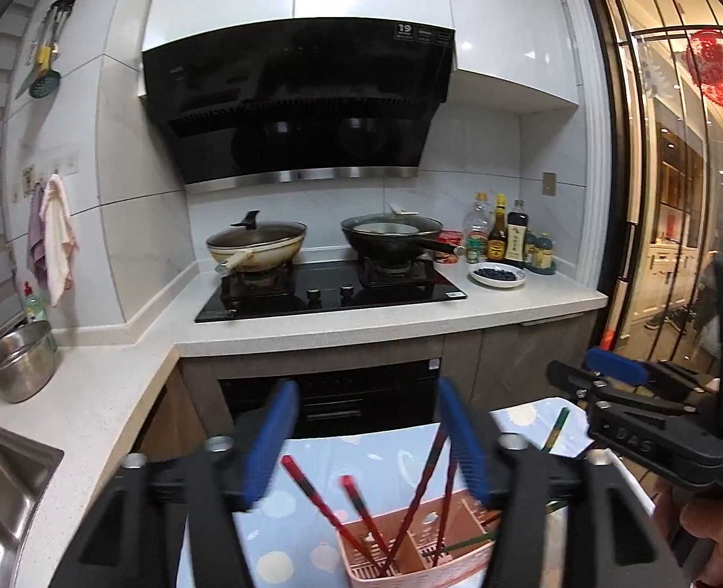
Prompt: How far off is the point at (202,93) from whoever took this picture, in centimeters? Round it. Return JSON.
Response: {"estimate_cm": 64}

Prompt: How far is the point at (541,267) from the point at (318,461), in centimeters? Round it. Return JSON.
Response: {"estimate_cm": 104}

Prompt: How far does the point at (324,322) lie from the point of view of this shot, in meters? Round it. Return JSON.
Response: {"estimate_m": 0.73}

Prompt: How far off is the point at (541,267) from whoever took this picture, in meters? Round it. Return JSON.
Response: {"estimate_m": 1.03}

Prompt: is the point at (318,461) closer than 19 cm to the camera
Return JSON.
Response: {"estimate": false}

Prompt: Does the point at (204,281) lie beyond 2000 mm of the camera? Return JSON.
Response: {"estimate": false}

